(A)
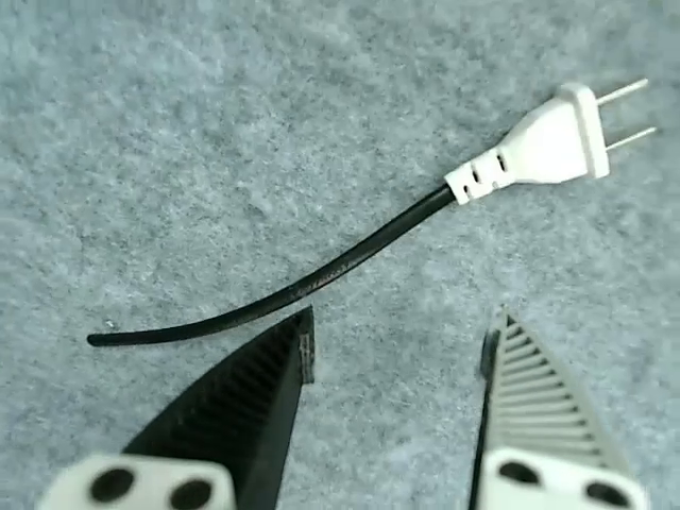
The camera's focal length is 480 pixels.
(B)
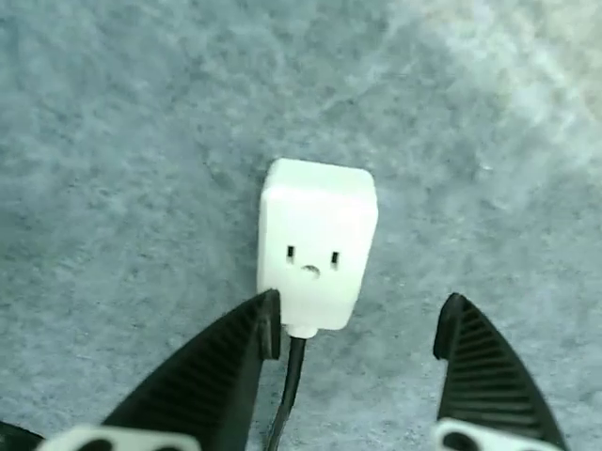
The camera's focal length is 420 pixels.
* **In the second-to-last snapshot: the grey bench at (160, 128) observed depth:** 13.1 centimeters.
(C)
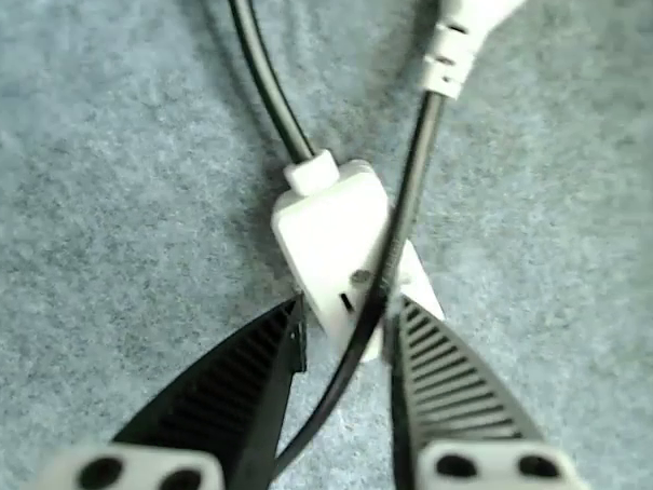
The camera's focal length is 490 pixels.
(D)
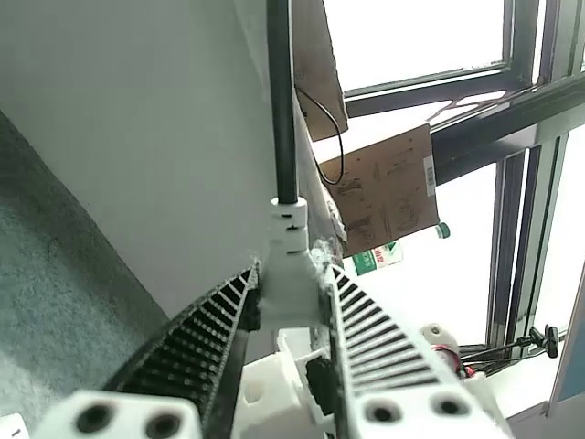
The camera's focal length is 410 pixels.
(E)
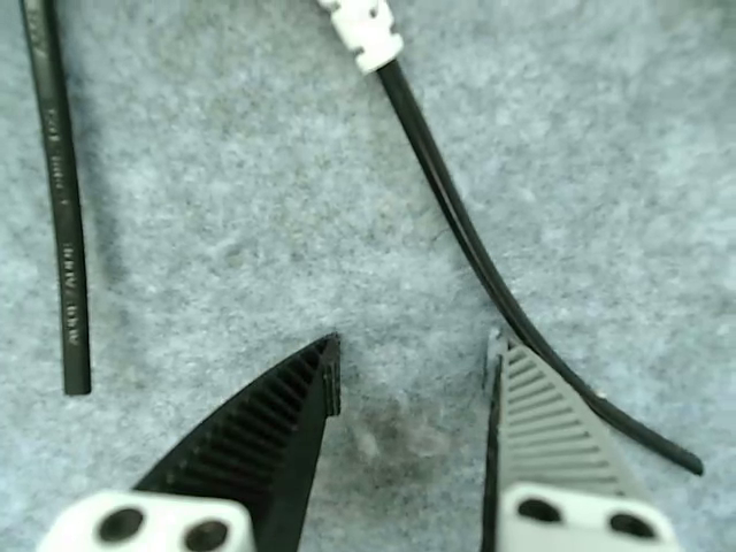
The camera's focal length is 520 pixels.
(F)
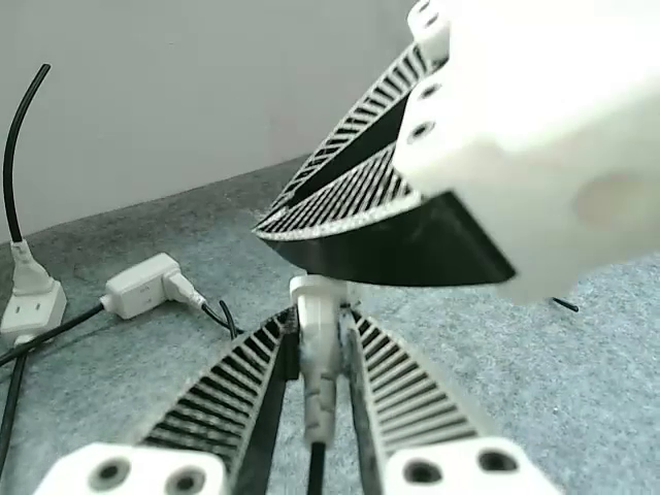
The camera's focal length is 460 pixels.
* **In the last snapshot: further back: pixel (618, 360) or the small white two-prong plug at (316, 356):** Pixel (618, 360).
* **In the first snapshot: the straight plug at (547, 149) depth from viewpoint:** 12.2 centimeters.
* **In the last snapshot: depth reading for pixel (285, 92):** 56.5 centimeters.
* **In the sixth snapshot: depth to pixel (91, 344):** 30.8 centimeters.
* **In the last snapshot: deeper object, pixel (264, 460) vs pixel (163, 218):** Pixel (163, 218).
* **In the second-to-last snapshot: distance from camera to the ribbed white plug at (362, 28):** 8.8 centimeters.
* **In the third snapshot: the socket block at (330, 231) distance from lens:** 10.6 centimeters.
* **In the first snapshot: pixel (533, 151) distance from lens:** 12.2 centimeters.
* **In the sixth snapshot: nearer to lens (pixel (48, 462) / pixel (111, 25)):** Pixel (48, 462).
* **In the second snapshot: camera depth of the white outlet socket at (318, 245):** 11.6 centimeters.
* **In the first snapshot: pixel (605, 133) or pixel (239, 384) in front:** Pixel (239, 384).
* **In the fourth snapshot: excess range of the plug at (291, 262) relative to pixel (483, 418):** 4.8 centimeters.
